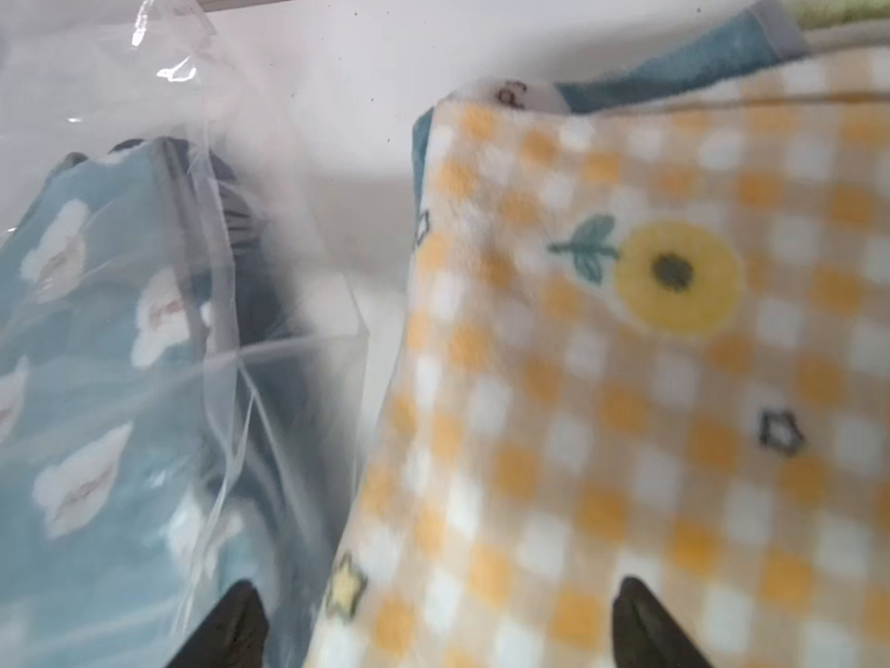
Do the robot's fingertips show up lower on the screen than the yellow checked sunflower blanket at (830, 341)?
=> yes
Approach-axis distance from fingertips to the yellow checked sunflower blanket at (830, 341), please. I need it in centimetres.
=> 7.2cm
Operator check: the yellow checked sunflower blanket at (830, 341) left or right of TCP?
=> right
